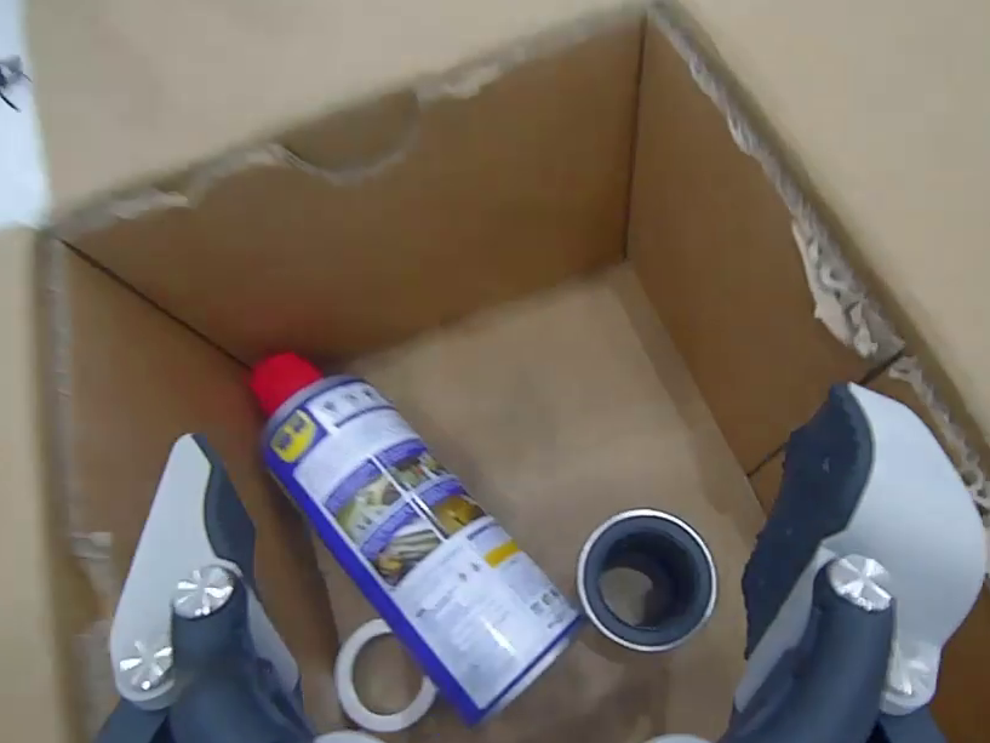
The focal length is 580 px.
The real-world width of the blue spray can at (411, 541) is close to 5.8 cm.
